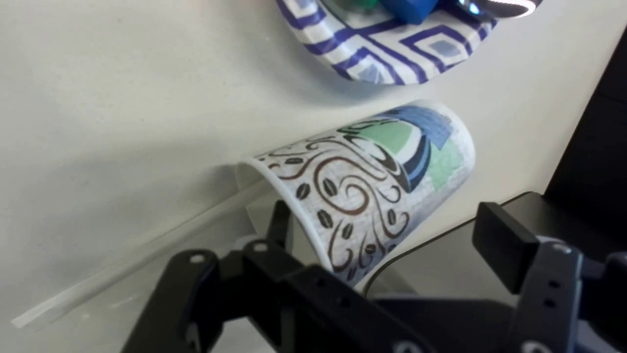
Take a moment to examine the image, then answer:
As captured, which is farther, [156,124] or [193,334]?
[156,124]

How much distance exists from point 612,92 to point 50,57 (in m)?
0.426

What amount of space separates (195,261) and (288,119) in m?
0.113

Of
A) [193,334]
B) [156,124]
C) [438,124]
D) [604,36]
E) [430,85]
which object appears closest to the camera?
[193,334]

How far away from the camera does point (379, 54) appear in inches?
6.81

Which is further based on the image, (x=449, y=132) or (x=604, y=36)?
(x=604, y=36)

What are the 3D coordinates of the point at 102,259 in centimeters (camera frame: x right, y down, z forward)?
(-11.4, 4.3, 19.2)

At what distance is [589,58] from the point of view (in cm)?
31.3

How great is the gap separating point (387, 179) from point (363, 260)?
3.9 cm

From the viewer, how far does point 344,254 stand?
14.8 centimetres

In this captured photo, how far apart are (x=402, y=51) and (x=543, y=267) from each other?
122 mm

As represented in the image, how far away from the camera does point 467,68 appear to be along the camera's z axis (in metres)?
0.248

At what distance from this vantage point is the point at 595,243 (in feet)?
1.092

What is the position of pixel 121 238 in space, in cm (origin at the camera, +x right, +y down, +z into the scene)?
(-10.4, 3.2, 19.1)

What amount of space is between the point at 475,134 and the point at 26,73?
286mm

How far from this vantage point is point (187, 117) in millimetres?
175

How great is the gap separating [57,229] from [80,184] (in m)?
0.027

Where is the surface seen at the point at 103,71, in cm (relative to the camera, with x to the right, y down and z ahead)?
(-8.8, -4.4, 14.8)

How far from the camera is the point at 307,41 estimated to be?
149mm

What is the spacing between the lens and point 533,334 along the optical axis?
7.3 centimetres

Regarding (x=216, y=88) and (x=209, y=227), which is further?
(x=209, y=227)

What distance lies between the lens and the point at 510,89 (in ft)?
0.931

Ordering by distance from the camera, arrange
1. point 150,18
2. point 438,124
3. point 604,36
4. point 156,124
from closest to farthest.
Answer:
point 150,18
point 156,124
point 438,124
point 604,36
